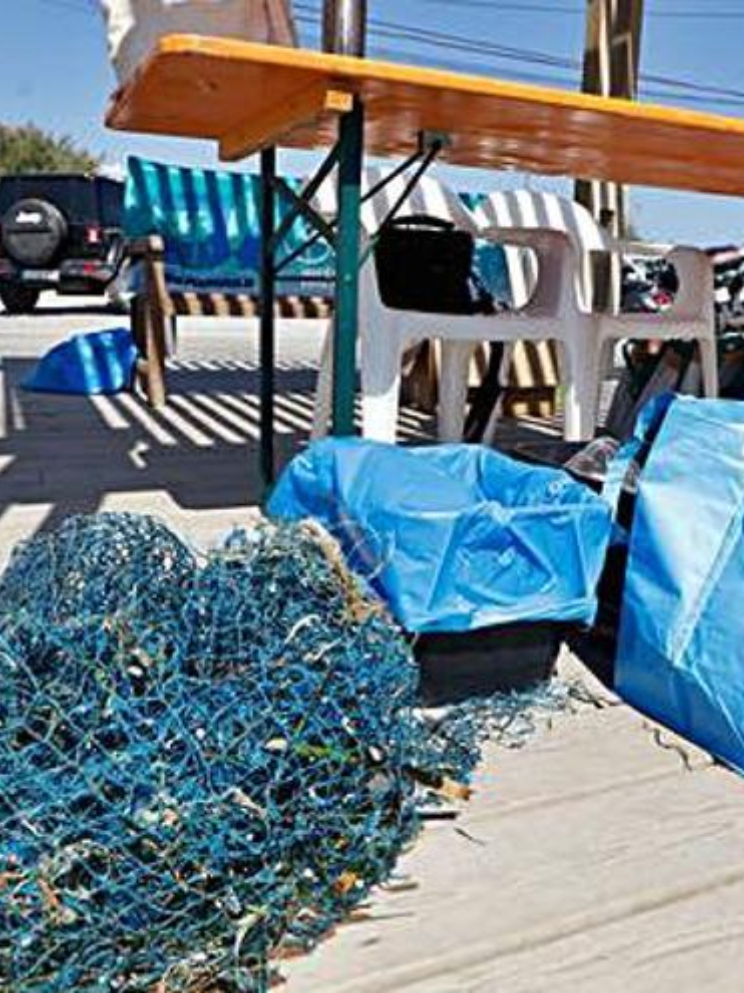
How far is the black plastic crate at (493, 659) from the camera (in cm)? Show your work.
Opposite edges: (412, 645), (573, 627)
Physical size ≈ 27.9 cm
Apparent size = √((573 - 412)² + (645 - 627)²) = 162 px
Focal length ≈ 980 px
Depth = focal length · physical size / apparent size = 980 · 27.9 / 162 = 168.8 cm
